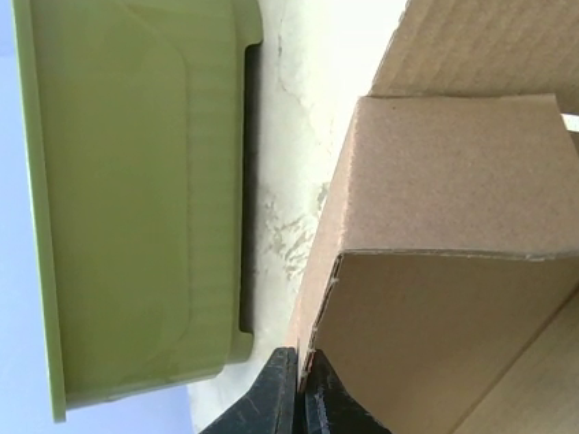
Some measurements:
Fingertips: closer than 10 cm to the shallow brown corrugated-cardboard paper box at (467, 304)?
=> Yes.
